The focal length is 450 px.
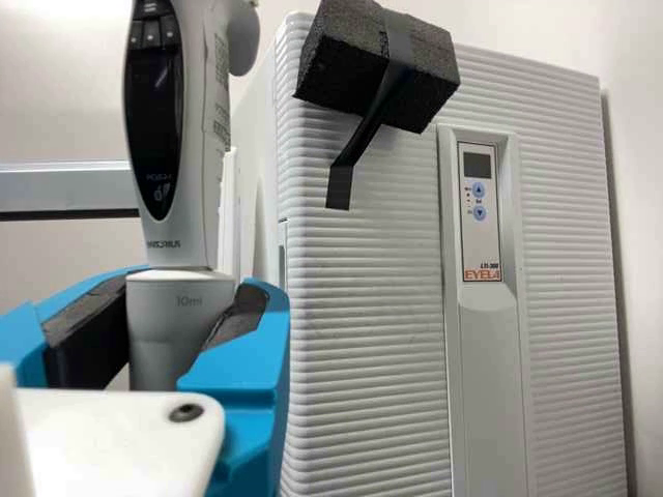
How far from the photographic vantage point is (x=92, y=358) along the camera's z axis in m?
0.10

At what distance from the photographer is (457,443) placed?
1.157ft

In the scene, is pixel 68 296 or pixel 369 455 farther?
pixel 369 455

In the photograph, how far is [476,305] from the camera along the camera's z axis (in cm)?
37.5

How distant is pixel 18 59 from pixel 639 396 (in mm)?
1284

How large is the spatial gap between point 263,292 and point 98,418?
0.06m

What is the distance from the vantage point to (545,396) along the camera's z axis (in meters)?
0.40

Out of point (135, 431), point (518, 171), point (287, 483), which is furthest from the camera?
point (518, 171)

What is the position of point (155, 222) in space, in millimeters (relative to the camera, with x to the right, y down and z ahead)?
(-44, -7, 115)

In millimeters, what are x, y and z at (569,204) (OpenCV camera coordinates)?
(225, -43, 431)

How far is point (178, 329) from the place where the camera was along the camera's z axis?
0.360 feet

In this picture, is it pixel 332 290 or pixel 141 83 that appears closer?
pixel 141 83

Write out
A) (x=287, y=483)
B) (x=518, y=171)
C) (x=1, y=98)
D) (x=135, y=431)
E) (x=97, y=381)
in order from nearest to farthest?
(x=135, y=431) → (x=97, y=381) → (x=287, y=483) → (x=518, y=171) → (x=1, y=98)

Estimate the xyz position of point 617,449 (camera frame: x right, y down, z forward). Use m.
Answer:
(0.265, 0.186, 0.423)

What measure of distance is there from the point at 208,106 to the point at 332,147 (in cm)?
23.2

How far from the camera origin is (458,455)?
351 millimetres

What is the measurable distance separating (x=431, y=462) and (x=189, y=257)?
301 millimetres

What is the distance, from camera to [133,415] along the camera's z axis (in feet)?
0.21

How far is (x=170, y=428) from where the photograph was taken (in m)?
0.06

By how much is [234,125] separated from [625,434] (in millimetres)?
532

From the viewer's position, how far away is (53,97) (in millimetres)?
1016

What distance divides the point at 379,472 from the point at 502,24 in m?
0.58

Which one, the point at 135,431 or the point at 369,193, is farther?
the point at 369,193
